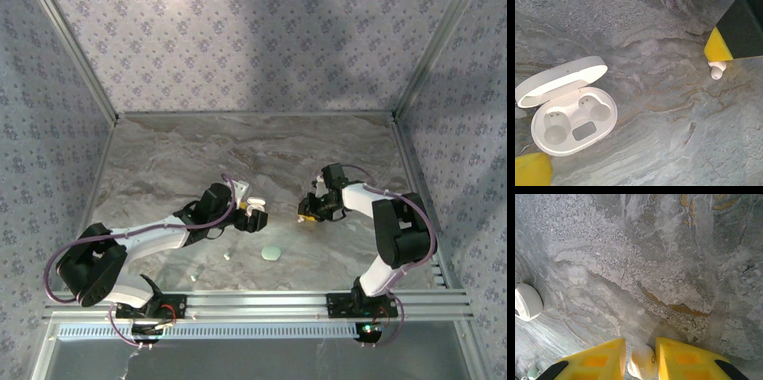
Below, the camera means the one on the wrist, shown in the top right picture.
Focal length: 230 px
Which of the surface at [640, 89] and the white charging case at [571, 115] is at the front, depth-wise? Reply in plain English.
=> Comparing the surface at [640, 89] and the white charging case at [571, 115], the smaller distance from the camera belongs to the white charging case at [571, 115].
Estimate how far from the lens the surface at [751, 100] is. Reply in plain English.
=> The z-distance from the camera to the surface at [751, 100] is 10.1 inches.
Report the depth value at the surface at [719, 97]. Reply in plain English.
=> The surface at [719, 97] lies at roughly 9.5 inches from the camera.
Distance of the surface at [707, 153] from the lens? Reply in plain English.
=> The surface at [707, 153] appears at a camera distance of 8.5 inches.
Could you figure out which of the surface at [589, 72] and the surface at [608, 66] is farther away? Reply in plain English.
=> Between the surface at [589, 72] and the surface at [608, 66], the object deeper in the scene is the surface at [608, 66].
